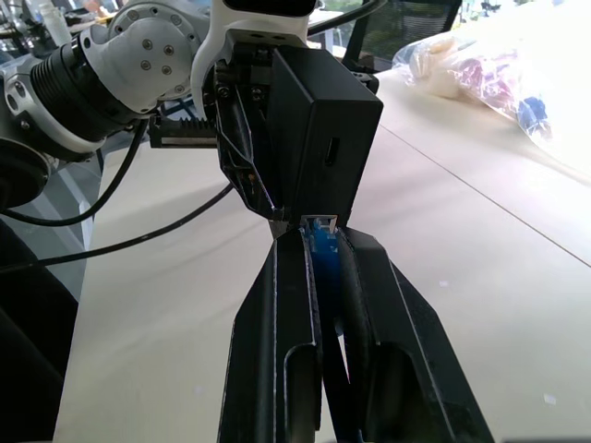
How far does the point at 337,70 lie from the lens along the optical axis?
97 mm

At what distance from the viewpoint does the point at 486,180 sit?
0.358 metres

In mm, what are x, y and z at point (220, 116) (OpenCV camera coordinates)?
(-25, -38, 131)

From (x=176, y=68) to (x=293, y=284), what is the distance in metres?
0.174

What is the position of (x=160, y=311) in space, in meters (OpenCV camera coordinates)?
(-0.103, 0.070, 0.287)

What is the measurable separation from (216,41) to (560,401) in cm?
24.4

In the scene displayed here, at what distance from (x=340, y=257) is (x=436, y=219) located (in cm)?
26.8

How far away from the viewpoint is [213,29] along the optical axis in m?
0.152

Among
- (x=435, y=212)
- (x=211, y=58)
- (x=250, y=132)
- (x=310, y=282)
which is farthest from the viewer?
(x=435, y=212)

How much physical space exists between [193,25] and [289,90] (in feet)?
0.423

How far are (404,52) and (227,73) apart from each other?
0.531 m

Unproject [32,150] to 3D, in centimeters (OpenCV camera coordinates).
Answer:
(-15.2, -4.2, 21.2)

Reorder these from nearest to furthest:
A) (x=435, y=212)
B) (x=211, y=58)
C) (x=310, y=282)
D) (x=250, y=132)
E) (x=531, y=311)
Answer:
(x=310, y=282), (x=250, y=132), (x=211, y=58), (x=531, y=311), (x=435, y=212)

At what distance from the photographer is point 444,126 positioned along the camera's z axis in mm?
458

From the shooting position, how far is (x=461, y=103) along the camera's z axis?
502 mm

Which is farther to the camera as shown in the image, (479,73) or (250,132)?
(479,73)

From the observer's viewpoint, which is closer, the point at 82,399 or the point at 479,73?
the point at 82,399

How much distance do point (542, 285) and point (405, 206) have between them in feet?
0.428

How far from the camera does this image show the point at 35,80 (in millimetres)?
204

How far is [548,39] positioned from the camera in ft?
1.307

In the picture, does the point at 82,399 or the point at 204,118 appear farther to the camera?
the point at 82,399

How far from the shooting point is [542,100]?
0.364 metres

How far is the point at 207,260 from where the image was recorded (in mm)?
318
